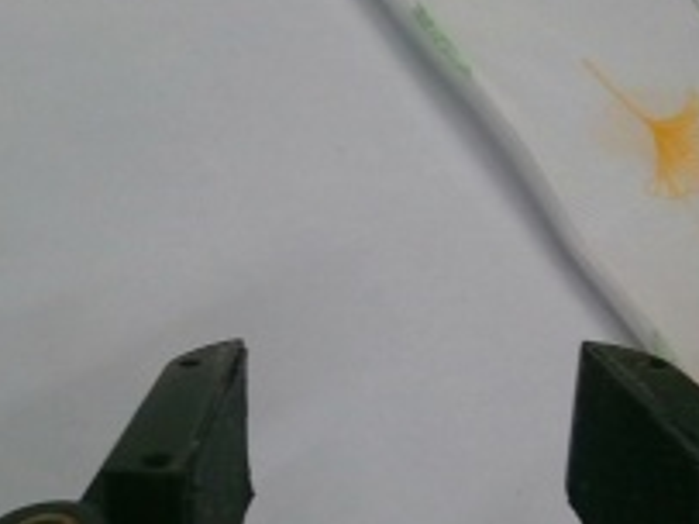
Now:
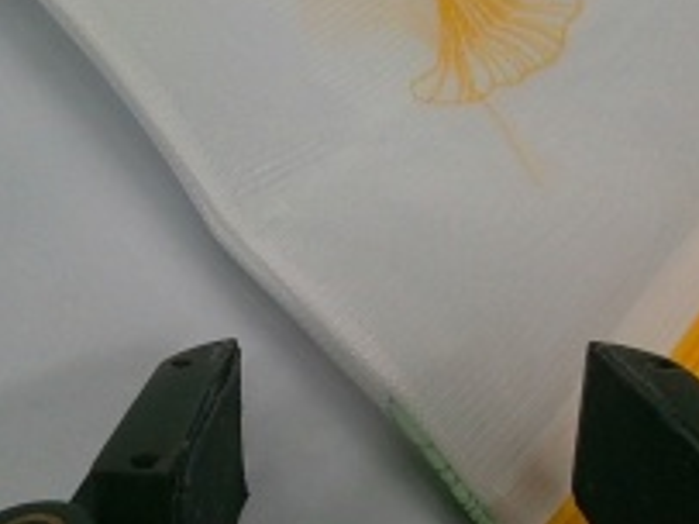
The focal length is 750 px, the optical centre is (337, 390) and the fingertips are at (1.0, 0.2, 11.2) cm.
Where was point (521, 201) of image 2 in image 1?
out of view
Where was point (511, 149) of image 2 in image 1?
[697, 226]
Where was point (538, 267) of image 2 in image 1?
out of view
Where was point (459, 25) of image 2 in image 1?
[666, 157]
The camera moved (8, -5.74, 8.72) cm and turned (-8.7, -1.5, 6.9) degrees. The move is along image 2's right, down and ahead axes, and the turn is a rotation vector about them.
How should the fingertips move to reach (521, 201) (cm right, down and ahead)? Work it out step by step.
In image 1: out of view, so can't triangulate
Estimated depth ≈ 13.4 cm
Right of the camera = (x − centre x) × depth ÷ focal length = (521 − 337) × 13.4 ÷ 750 = 3.3 cm
Down from the camera = (y − centre y) × depth ÷ focal length = (201 − 390) × 13.4 ÷ 750 = -3.4 cm
Offset = (right, down, depth) − fingertips = (3.3, -3.4, 13.4) − (1.0, 0.2, 11.2) = (2.3, -3.6, 2.2) cm
Between the fingers? no
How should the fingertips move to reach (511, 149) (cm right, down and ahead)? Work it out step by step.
In image 1: (697, 226)
Lens distortion: small
Corrected for the turn = (697, 226) rotated by (8.7, 1.5, -6.9) degrees = (710, 52)
Disparity in x = 710 − 511 = 199 px
Pixels from centre = 710 − 337 = 373 px
Depth = (focal length × move right − pixels from centre × move ahead) ÷ disparity = (750 × 8 − 373 × 8.72) ÷ 199 = (6000 − 3252.56) ÷ 199 = 2747.44 ÷ 199 = 13.8 cm
Right of the camera = (x − centre x) × depth ÷ focal length = (511 − 337) × 13.8 ÷ 750 = 3.2 cm
Down from the camera = (y − centre y) × depth ÷ focal length = (149 − 390) × 13.8 ÷ 750 = -4.4 cm
Offset = (right, down, depth) − fingertips = (3.2, -4.4, 13.8) − (1.0, 0.2, 11.2) = (2.2, -4.6, 2.6) cm
Between the fingers? no
